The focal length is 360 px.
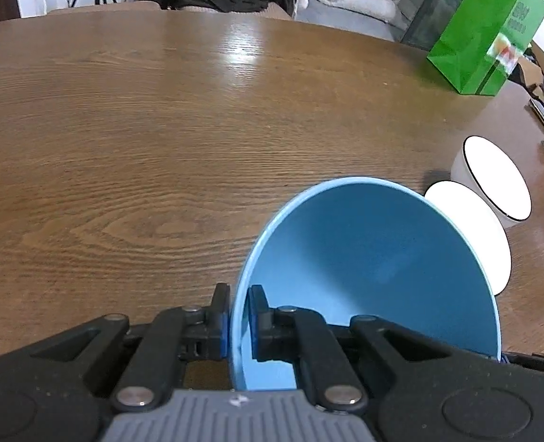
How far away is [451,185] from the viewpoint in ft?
1.00

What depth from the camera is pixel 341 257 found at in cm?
20.9

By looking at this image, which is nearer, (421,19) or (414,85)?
(414,85)

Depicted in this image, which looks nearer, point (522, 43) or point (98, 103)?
point (98, 103)

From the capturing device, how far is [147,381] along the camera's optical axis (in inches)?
2.47

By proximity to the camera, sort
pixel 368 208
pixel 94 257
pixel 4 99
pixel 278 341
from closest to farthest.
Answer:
1. pixel 278 341
2. pixel 368 208
3. pixel 94 257
4. pixel 4 99

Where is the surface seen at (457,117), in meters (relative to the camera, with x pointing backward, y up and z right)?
(-0.508, 0.164, 0.308)

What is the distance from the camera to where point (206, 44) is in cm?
40.8

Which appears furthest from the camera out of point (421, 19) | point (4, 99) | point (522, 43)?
point (421, 19)

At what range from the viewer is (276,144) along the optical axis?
1.144 ft

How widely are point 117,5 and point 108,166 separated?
91.2cm

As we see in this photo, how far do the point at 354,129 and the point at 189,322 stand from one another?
0.35m

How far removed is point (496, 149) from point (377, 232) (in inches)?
12.00

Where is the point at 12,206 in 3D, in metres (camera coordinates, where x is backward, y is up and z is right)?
(-0.232, 0.010, -0.210)

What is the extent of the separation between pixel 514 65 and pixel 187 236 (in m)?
0.73

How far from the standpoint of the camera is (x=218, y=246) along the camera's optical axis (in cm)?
27.4

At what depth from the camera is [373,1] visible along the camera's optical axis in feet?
7.89

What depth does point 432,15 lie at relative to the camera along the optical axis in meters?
2.24

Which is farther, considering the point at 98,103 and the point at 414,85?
the point at 414,85

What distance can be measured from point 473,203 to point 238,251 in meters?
0.23

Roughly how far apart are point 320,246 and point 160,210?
0.14m

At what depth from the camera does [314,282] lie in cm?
20.8

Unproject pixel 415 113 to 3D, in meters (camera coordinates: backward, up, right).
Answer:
(-0.466, 0.152, 0.209)
